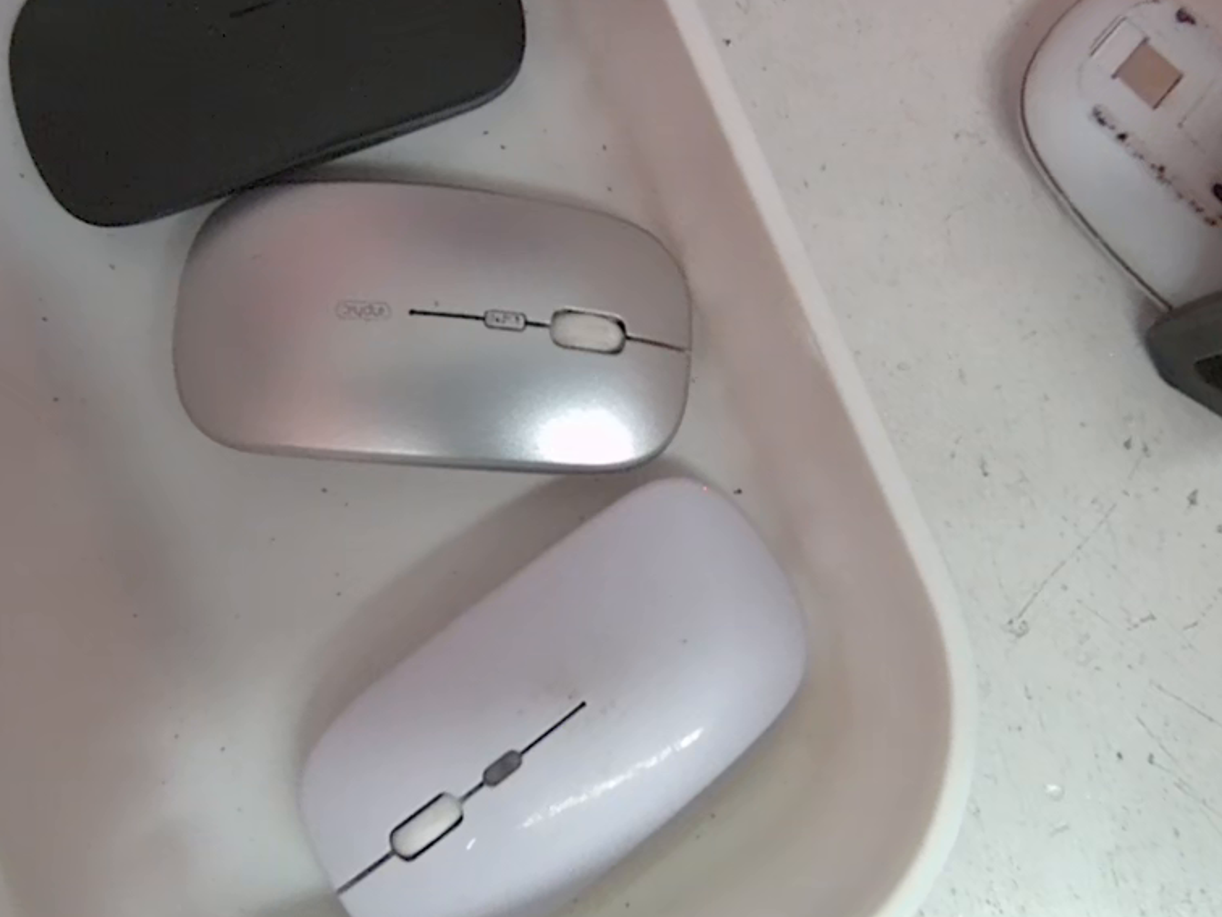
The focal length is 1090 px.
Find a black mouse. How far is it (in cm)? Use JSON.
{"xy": [306, 20], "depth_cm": 23.7}
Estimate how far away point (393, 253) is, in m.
0.23
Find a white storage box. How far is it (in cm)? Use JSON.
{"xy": [144, 599], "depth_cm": 23.6}
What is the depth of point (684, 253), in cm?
24.9
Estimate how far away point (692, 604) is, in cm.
23.0
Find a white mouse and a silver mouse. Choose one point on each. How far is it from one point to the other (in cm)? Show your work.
White mouse: at (576, 707), depth ≈ 22.1 cm
Silver mouse: at (391, 322), depth ≈ 22.7 cm
Difference in the image plane ≈ 8.4 cm
Depth difference = 22.7 − 22.1 = 0.6 cm
Distance = √(difference in the image plane² + depth difference²) = √(8.4² + 0.6²) = 8.4 cm
